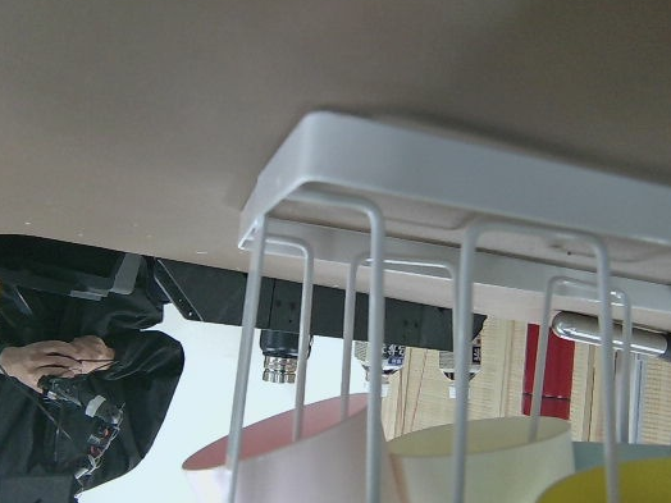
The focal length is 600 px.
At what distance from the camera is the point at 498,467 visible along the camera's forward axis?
0.20 metres

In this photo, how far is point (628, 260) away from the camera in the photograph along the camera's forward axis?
24.7 centimetres

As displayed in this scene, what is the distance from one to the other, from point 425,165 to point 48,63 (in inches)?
3.03

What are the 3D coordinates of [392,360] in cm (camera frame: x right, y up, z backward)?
(7.0, -13.4, -72.8)

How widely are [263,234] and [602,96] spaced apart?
0.10m

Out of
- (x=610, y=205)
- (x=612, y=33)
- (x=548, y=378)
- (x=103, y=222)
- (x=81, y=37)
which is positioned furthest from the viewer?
(x=548, y=378)

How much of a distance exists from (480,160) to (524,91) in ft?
0.08

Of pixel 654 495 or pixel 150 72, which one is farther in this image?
pixel 654 495

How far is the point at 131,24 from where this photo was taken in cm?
9.8

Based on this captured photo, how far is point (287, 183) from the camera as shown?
0.429ft

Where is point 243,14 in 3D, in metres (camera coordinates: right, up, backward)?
(-0.014, 0.035, -0.091)

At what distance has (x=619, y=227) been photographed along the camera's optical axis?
0.14 m

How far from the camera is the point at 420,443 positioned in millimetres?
245

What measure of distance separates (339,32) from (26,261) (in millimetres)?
440

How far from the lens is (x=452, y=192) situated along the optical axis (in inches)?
4.90

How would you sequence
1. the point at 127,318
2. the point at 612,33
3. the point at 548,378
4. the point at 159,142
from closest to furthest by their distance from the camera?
the point at 612,33, the point at 159,142, the point at 548,378, the point at 127,318

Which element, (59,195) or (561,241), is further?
(59,195)

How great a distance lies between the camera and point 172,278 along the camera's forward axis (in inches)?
19.14

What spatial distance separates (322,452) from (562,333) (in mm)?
390

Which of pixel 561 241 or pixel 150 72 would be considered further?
pixel 561 241

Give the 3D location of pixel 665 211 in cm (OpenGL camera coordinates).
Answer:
(7.8, 0.9, -14.0)

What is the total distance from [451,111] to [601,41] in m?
0.04

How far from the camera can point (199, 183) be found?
0.665ft
